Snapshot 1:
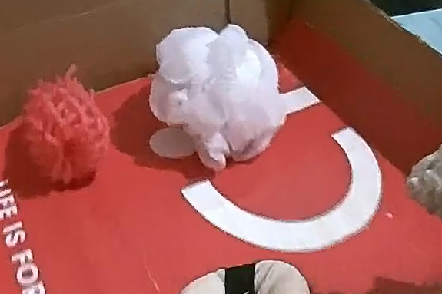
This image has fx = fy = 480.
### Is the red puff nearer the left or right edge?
left

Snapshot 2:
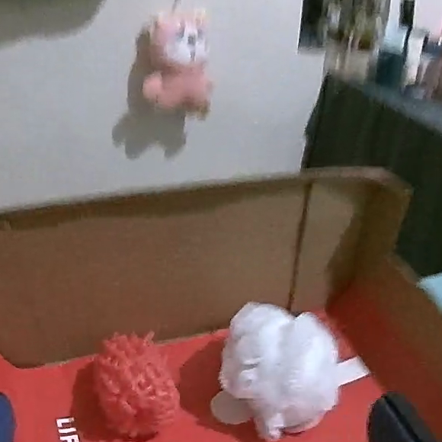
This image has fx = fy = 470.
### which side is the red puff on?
left

